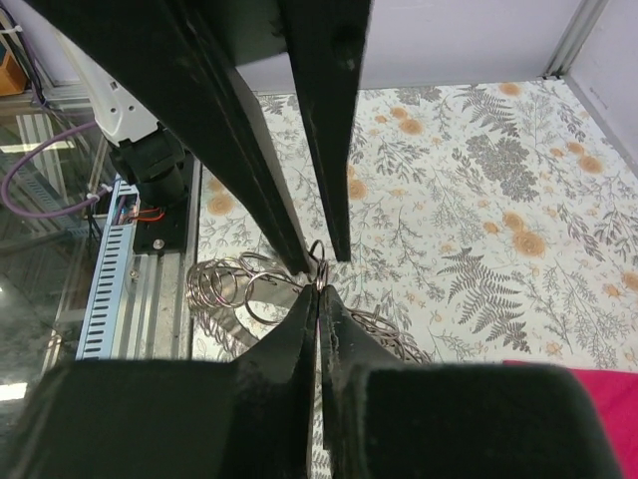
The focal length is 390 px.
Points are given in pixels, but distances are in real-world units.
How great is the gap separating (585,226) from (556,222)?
42 mm

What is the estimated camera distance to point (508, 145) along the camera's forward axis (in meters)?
0.665

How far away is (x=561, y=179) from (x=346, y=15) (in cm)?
66.6

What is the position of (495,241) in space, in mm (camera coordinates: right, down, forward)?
(248, -3, 555)

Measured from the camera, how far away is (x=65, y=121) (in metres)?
0.692

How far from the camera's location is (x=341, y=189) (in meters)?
0.118

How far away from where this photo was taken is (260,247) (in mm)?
542

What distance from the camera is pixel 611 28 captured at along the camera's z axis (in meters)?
0.696

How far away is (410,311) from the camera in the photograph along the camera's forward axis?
0.494 meters

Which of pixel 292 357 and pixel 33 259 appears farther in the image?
pixel 33 259

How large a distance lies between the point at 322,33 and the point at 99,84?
39.4cm

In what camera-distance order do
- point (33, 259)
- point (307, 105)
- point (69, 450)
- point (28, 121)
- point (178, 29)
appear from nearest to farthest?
point (69, 450), point (178, 29), point (307, 105), point (33, 259), point (28, 121)

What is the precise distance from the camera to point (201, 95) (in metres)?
0.089

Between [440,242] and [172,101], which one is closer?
[172,101]

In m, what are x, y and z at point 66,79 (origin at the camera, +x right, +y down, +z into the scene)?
(-0.477, -0.306, 0.717)

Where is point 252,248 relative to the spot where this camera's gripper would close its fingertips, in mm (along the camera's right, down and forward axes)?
(-96, -12, 391)

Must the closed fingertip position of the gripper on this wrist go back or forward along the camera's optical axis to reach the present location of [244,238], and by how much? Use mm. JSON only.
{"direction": "forward", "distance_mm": 401}

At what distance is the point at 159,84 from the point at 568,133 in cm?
78.3

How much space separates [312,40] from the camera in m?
0.085

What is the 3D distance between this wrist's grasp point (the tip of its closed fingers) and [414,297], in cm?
37.9

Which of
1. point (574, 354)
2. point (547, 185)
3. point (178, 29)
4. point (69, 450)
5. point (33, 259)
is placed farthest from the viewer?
point (547, 185)

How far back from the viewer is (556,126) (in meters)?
0.696

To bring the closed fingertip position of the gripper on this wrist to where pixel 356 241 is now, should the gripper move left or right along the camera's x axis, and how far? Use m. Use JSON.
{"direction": "right", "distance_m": 0.048}

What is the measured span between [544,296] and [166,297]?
1.613ft

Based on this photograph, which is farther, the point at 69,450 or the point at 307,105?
the point at 307,105

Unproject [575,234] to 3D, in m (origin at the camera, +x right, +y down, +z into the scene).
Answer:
(0.371, -0.015, 0.566)

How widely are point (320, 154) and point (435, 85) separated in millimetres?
737
